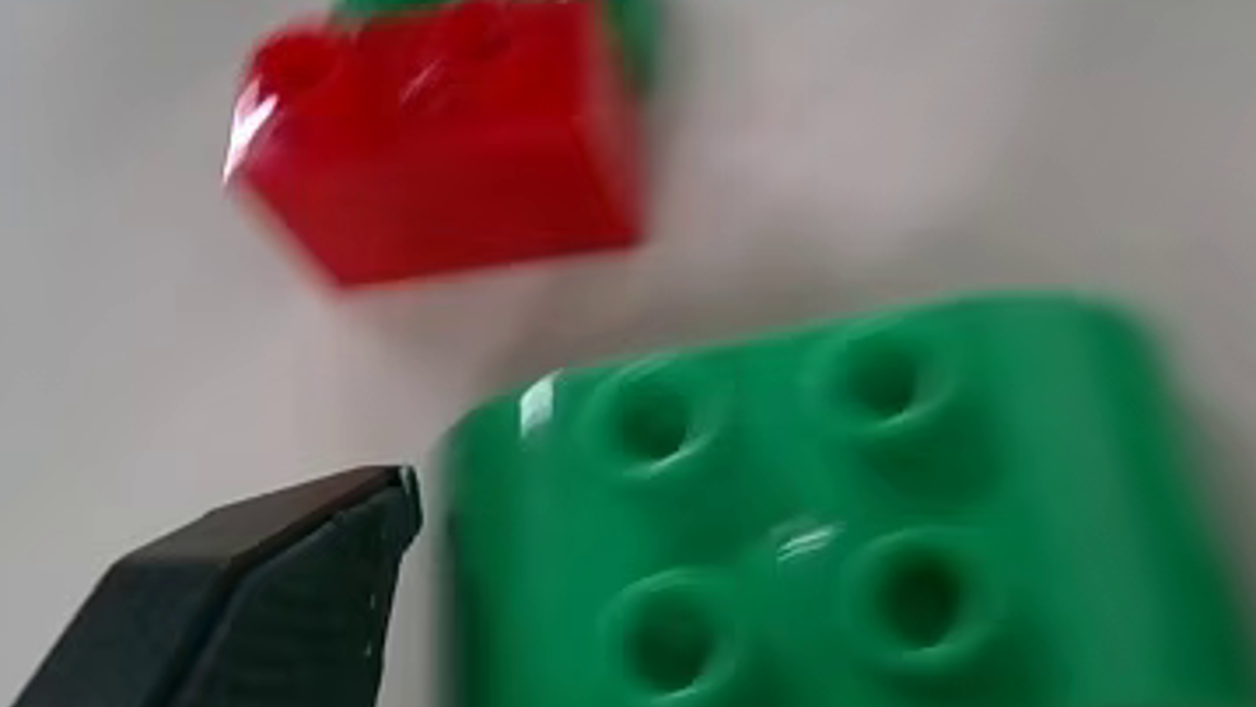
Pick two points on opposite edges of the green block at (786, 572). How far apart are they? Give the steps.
Physical size ≈ 5.6 cm
Edges: (451, 627), (1197, 507)
Apparent size = √((1197 − 451)² + (627 − 507)²) = 756 px
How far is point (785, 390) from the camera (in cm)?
9.8
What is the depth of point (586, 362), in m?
0.13
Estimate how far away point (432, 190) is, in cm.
12.0
